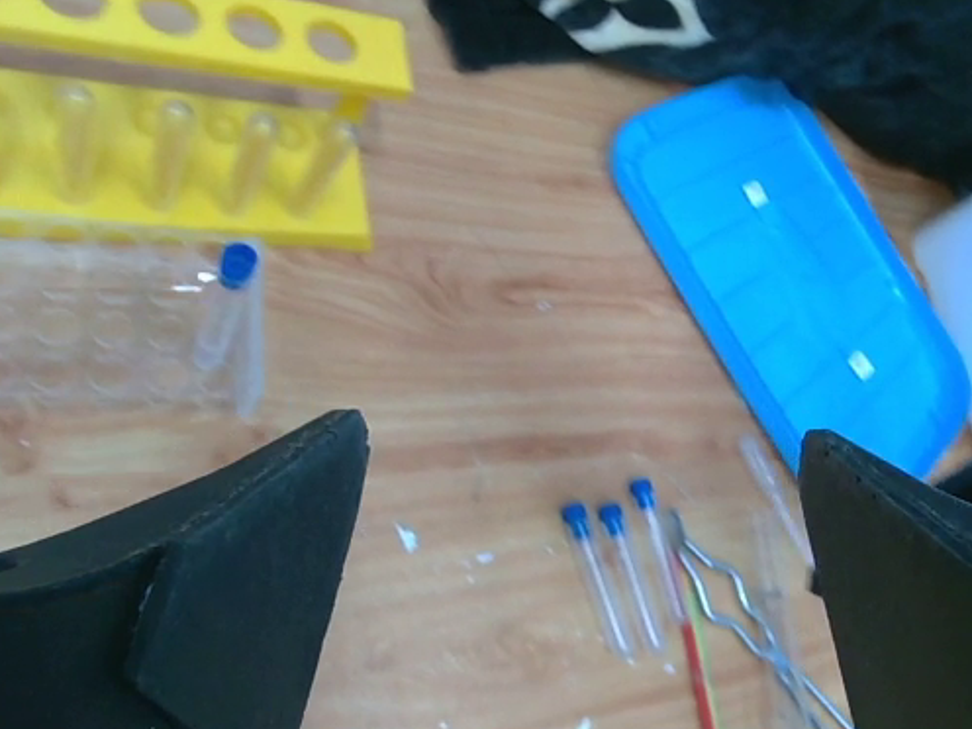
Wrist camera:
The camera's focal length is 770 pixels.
Which horizontal direction in the frame leads the blue-capped test tube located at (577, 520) to the yellow tube rack located at (36, 144)? left
On the screen, to get to the blue-capped test tube, which vertical direction does the yellow tube rack located at (36, 144) need to take? down
